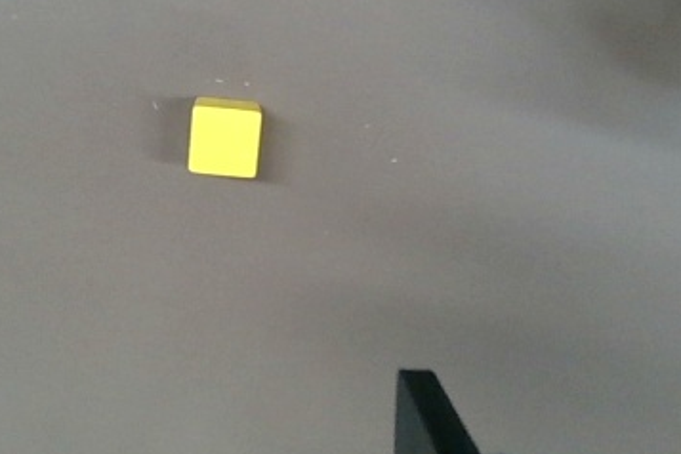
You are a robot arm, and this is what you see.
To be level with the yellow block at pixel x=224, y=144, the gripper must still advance 15 inches.
